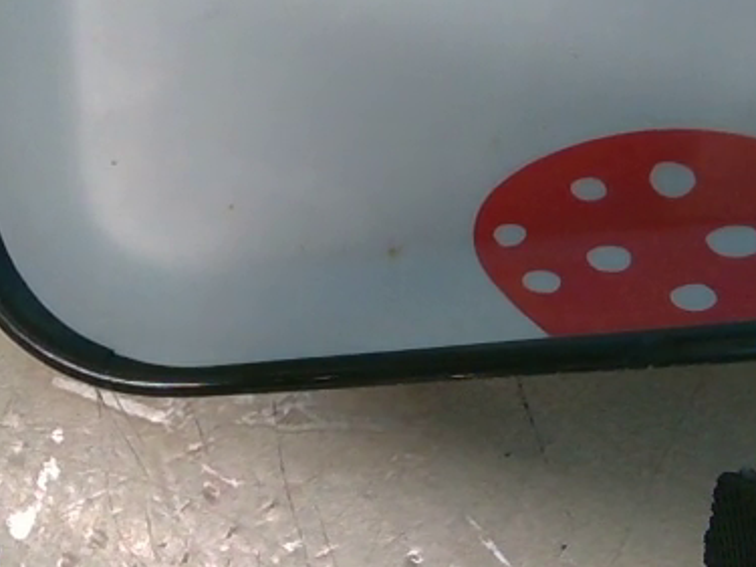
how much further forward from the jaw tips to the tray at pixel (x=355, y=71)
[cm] approx. 8.0 cm
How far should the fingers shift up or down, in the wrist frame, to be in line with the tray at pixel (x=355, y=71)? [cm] 3.3 cm up
